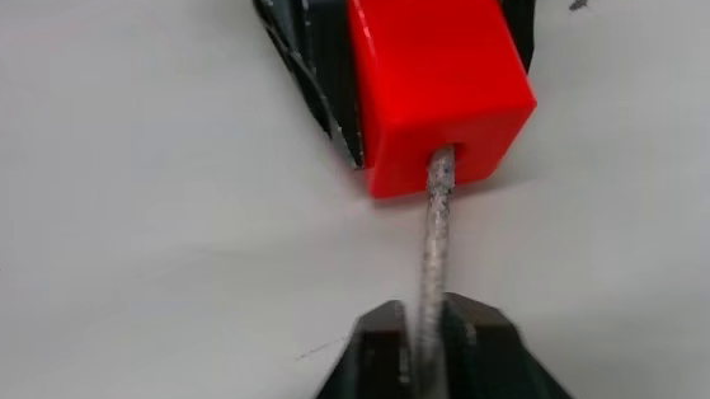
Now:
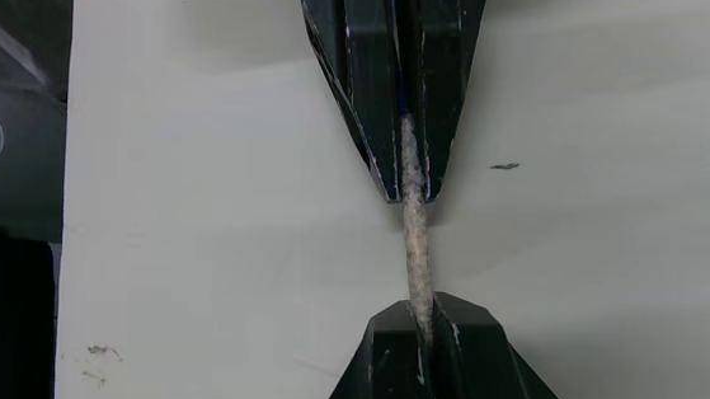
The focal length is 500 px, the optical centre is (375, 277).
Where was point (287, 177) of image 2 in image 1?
[163, 96]
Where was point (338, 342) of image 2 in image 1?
[229, 236]
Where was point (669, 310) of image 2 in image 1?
[524, 177]
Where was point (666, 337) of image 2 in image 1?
[523, 199]
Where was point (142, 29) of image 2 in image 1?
out of view
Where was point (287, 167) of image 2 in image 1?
[162, 87]
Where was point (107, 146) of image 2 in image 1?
out of view
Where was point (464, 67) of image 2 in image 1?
moved
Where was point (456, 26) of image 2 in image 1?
moved
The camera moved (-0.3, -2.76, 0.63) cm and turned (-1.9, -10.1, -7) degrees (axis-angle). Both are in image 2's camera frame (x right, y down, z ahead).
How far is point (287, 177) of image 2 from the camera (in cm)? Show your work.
Same point in image 1: (163, 96)
Lens distortion: small
Corrected for the turn = (163, 96) rotated by (1.9, 10.1, 7) degrees = (282, 69)
Shift in y = 69 - 177 = -108 px
Pixels from centre = 69 - 277 = -208 px
Depth = (focal length * move down - pixels from centre * move ahead) / shift = (500 * (-2.76) - (-208) * 0.63) / (-108) = (-1380 - (-131.04)) / (-108) = -1248.96 / (-108) = 11.6 cm
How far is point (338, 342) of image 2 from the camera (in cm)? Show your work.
Same point in image 1: (229, 236)
Lens distortion: small
Corrected for the turn = (229, 236) rotated by (1.9, 10.1, 7) degrees = (327, 209)
Shift in y = 209 - 342 = -133 px
Pixels from centre = 209 - 277 = -68 px
Depth = (focal length * move down - pixels from centre * move ahead) / shift = (500 * (-2.76) - (-68) * 0.63) / (-133) = (-1380 - (-42.84)) / (-133) = -1337.16 / (-133) = 10.1 cm
